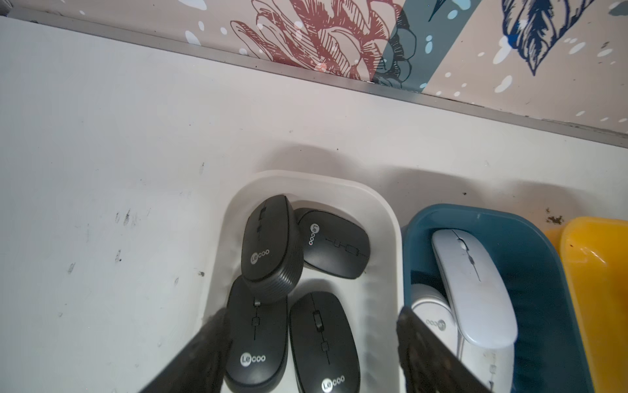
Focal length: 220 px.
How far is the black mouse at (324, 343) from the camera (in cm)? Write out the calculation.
Real size ~ 5.8 cm
Edge pixels: (291, 349), (353, 339)
Apparent size = sqrt((353 - 291)**2 + (349 - 339)**2) = 63 px
Distance from the camera = focal length * real size / apparent size = 220 * 5.8 / 63 = 20.3 cm
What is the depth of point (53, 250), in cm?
21.8
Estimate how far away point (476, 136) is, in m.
0.335
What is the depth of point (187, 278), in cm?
22.7
